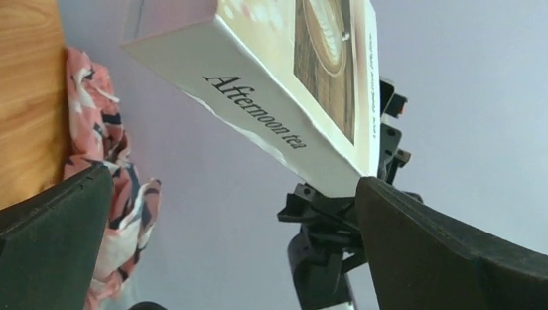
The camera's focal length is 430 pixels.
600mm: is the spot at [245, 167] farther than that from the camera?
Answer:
Yes
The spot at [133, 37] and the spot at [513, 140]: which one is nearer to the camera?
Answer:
The spot at [133, 37]
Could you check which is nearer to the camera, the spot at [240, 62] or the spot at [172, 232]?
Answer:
The spot at [240, 62]
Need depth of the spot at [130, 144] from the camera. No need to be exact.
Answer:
~715mm
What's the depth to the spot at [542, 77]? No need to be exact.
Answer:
~752mm
